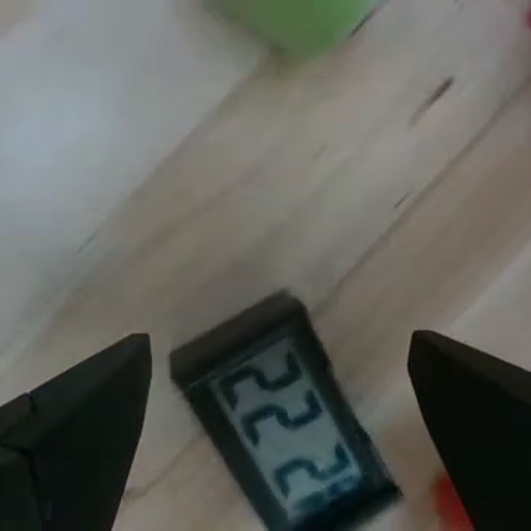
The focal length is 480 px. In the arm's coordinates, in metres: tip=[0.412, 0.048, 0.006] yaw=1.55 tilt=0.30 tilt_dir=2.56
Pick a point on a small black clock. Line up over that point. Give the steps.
Small black clock: at (285, 428)
Going straight down, the gripper lands at: (281, 347)
Offset right in the image ≈ 0.001 m
Offset up in the image ≈ -0.021 m
Image right, in the arm's axes = (cos(yaw), sin(yaw)) = (cos(1.55), sin(1.55)) = (0.021, 1.000)
Image up, in the arm's axes = (-sin(yaw), cos(yaw)) = (-1.000, 0.021)
Move = offset right · image right + offset up · image up = 0.001 · (0.021, 1.000) + (-0.021) · (-1.000, 0.021) = (0.021, 0.001) m
Goal = tip + move = (0.412, 0.048) + (0.021, 0.001) = (0.433, 0.049) m
Distance to move = √(0.021² + 0.001²) = 0.021 m
Lined up to begin with (within 0.02 m)? 0.021 ≥ 0.02, so no
